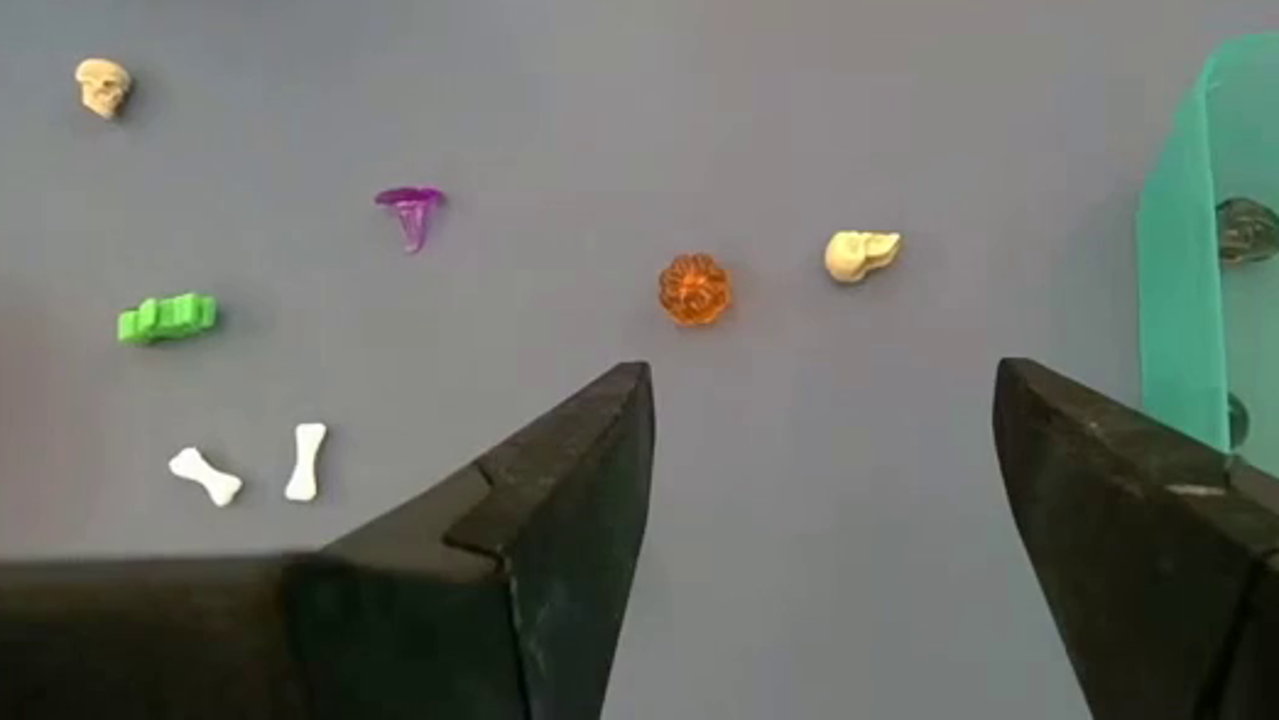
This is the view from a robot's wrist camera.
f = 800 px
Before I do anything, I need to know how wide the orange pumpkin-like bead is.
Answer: 22mm
